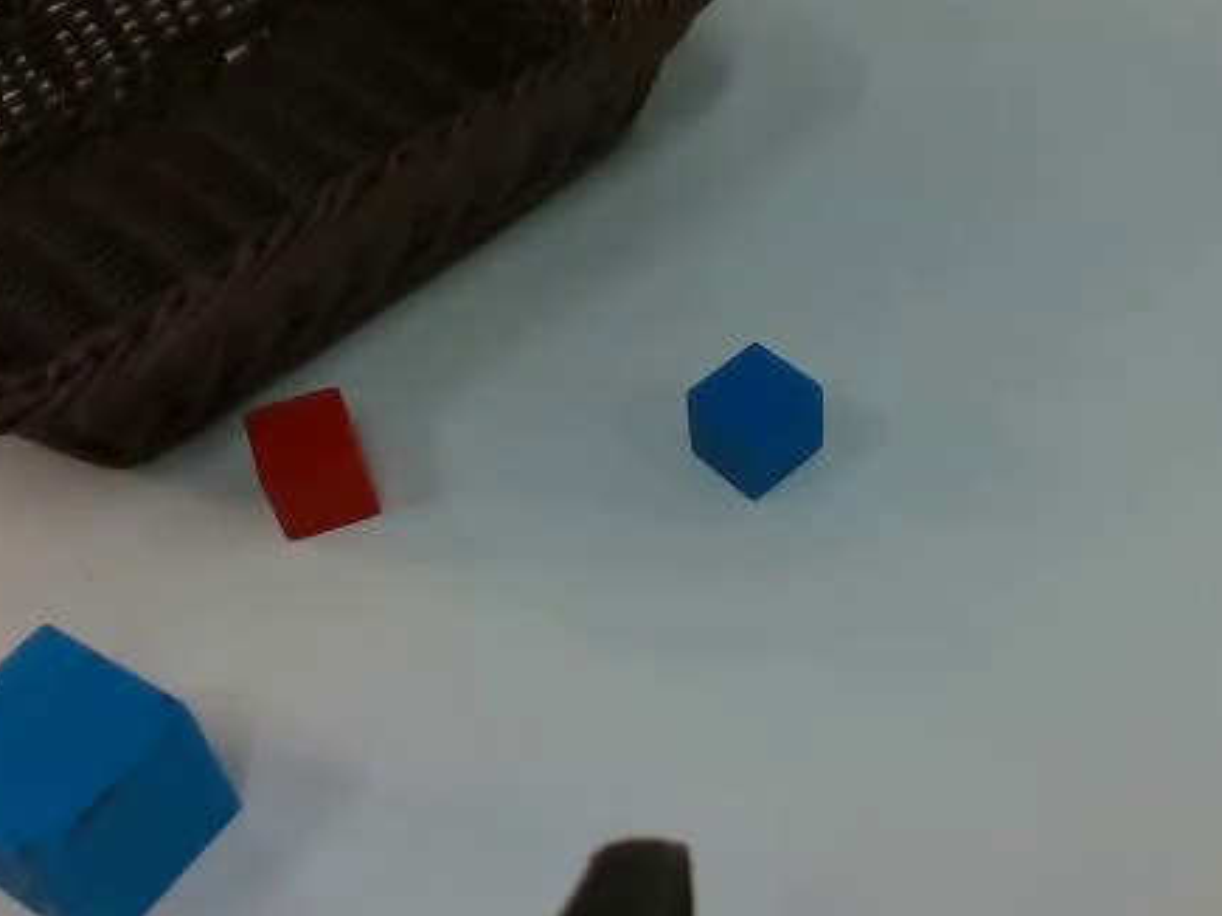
Between the red block @ (x=313, y=462) and the basket @ (x=237, y=85), what's the distance?
(A) 126 millimeters
(B) 215 millimeters
Answer: (B) 215 millimeters
Okay, the red block @ (x=313, y=462) versus the large blue block @ (x=66, y=788): which one's closer to the camera?
(A) the red block
(B) the large blue block
Answer: (B) the large blue block
Which is nearer to us in this shot, the small blue block @ (x=759, y=420) or the basket @ (x=237, y=85)?
(A) the small blue block
(B) the basket
Answer: (A) the small blue block
is the small blue block @ (x=759, y=420) thinner than 20 millimeters across
(A) Yes
(B) No
Answer: (B) No
Would a 50 millimeters slot accommodate the red block @ (x=313, y=462) widthwise?
(A) No
(B) Yes
Answer: (B) Yes
